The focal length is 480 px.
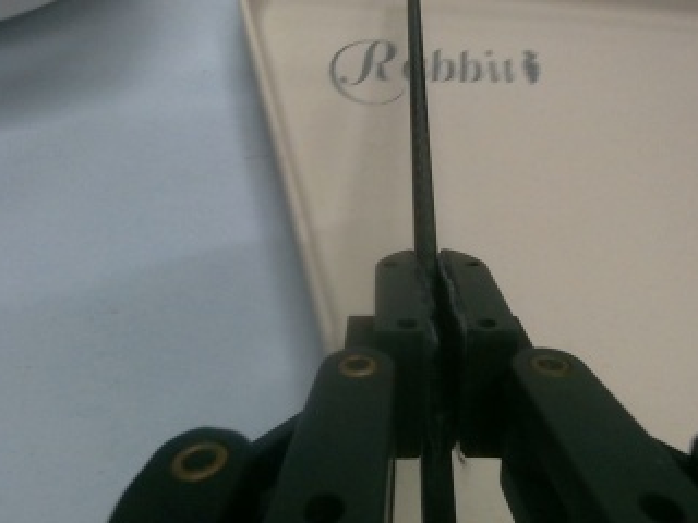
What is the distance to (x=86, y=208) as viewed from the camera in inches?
5.26

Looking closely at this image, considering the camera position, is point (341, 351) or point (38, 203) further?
point (38, 203)

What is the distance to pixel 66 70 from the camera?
148 mm

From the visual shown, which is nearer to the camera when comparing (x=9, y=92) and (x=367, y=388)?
(x=367, y=388)

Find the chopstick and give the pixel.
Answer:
(422,164)

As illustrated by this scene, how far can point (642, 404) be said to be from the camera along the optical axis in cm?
15.4

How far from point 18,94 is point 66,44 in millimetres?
23

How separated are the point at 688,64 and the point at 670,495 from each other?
0.283m

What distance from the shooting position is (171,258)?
0.135 m

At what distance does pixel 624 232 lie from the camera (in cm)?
18.3

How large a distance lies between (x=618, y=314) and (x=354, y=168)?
4.30 inches

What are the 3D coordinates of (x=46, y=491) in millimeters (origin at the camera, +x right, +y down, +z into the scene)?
(-66, 50, 108)

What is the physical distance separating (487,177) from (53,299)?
142 millimetres

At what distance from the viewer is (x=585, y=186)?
187mm

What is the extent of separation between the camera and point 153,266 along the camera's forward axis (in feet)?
0.434

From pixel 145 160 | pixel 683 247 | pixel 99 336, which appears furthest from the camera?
pixel 683 247

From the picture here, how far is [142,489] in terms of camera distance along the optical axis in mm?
53

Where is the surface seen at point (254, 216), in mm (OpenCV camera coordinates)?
(-28, -14, 146)
